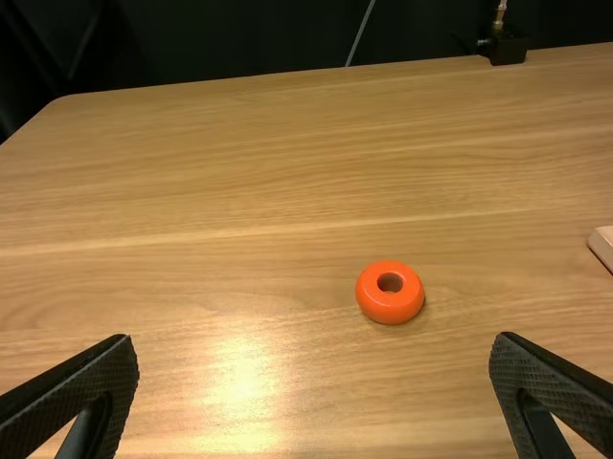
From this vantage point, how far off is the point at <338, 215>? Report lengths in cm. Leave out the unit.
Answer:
32.0
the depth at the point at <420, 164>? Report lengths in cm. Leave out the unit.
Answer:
36.4
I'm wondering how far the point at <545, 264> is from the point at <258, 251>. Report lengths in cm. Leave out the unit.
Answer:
21.0
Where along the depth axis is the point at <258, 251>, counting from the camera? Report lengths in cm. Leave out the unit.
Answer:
29.8
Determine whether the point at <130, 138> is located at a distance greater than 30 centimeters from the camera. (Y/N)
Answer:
Y
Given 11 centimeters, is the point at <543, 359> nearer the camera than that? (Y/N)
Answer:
Y
